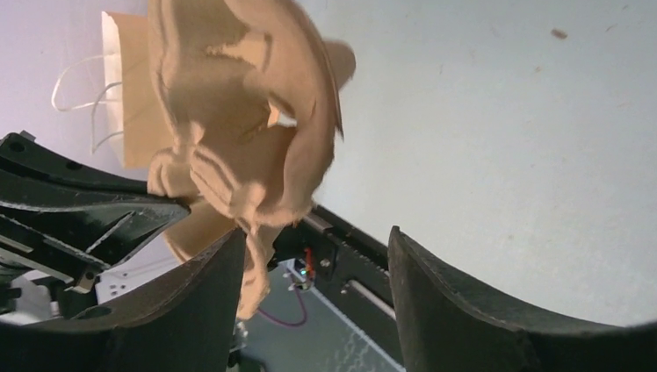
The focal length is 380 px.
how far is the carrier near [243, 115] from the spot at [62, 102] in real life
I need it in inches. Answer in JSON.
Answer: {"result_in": 25.2}
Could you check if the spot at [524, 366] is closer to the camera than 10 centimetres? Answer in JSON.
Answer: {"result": true}
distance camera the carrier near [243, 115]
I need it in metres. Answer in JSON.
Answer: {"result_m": 0.196}
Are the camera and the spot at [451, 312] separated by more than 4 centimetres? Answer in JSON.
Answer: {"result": true}
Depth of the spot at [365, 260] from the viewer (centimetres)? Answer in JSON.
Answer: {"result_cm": 56.0}
